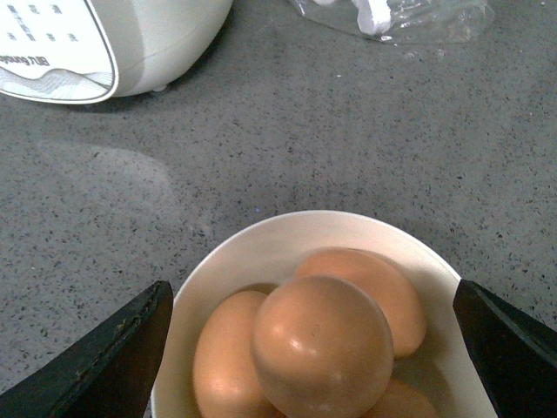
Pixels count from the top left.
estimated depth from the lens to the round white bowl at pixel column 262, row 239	149 mm.
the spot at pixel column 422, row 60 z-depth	286 mm.
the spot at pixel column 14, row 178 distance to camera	253 mm.
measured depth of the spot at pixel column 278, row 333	90 mm.
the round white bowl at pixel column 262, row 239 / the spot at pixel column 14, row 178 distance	218 mm.
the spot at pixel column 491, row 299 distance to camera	88 mm.
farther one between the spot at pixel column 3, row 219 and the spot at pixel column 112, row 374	The spot at pixel column 3, row 219.
